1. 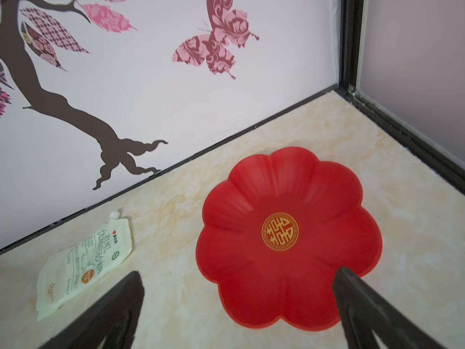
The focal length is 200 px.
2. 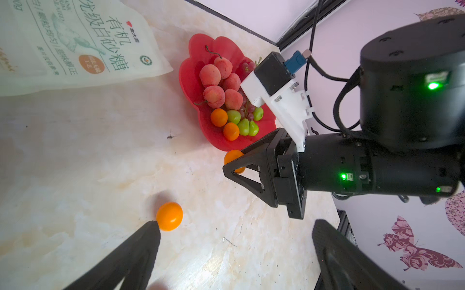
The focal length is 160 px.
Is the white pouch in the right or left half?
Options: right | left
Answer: left
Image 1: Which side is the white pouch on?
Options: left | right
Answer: left
